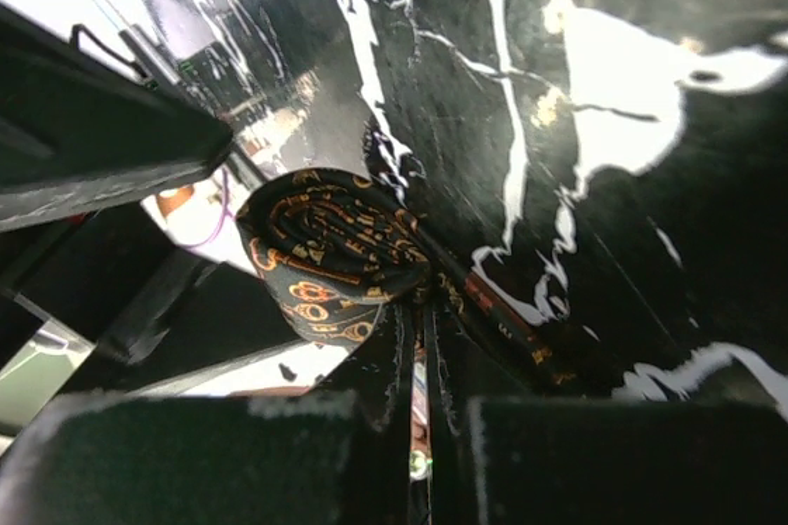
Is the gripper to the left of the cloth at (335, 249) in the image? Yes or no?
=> no
